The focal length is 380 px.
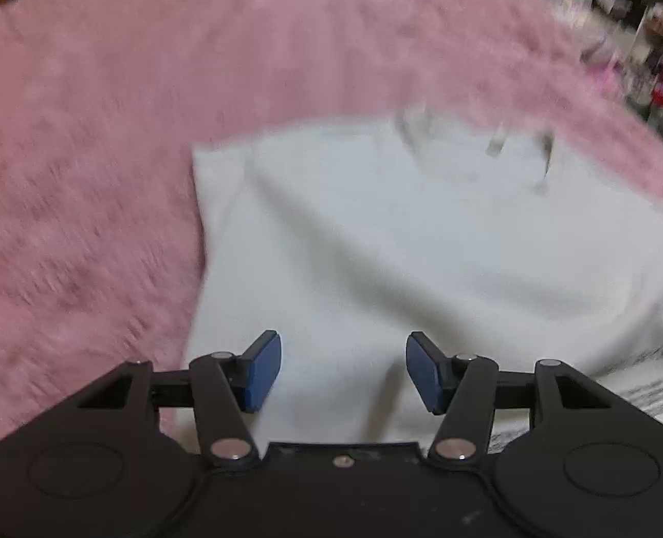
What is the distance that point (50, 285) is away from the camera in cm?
18.5

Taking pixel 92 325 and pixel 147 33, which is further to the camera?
pixel 147 33

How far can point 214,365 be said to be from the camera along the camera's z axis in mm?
100

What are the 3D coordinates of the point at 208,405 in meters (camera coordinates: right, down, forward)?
(-0.028, 0.031, 0.081)

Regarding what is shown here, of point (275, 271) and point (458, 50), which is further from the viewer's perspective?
point (458, 50)

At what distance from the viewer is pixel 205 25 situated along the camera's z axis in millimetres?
479

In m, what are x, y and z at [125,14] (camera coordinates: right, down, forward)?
(-0.378, -0.450, 0.507)

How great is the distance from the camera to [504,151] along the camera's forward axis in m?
0.36

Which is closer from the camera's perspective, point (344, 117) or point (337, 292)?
point (337, 292)

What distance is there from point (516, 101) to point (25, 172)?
0.59m

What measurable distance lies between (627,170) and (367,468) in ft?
1.78

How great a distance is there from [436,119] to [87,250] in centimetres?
34.0

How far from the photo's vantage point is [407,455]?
6.6 cm

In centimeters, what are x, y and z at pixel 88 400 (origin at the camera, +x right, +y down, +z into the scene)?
(-5.9, 3.3, 7.6)

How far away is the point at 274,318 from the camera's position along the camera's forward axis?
0.18 meters

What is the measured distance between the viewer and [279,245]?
0.21 meters

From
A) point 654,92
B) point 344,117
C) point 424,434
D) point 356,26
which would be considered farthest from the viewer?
point 654,92

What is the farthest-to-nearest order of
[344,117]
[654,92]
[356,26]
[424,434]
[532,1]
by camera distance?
[654,92] > [532,1] > [356,26] > [344,117] > [424,434]

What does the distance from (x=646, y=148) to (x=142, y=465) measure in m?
0.76

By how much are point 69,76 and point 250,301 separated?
0.40 metres

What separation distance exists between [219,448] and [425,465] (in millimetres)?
38

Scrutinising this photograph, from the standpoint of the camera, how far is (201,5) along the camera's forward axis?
553mm

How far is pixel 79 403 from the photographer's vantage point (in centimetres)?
7.3
